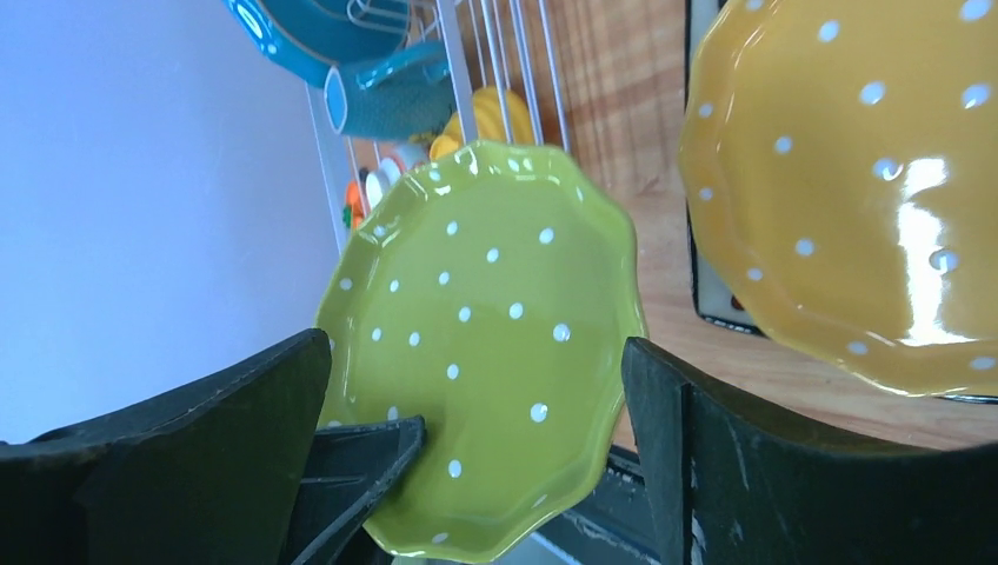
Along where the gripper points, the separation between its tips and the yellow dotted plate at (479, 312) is 6 cm.
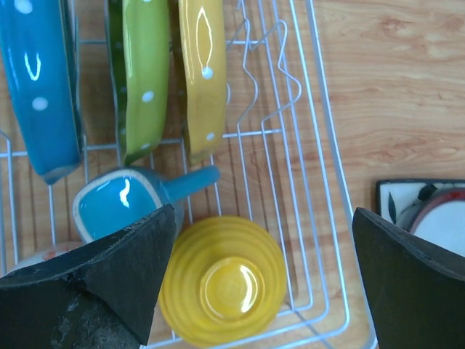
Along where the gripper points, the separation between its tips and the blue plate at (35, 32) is 7 cm.
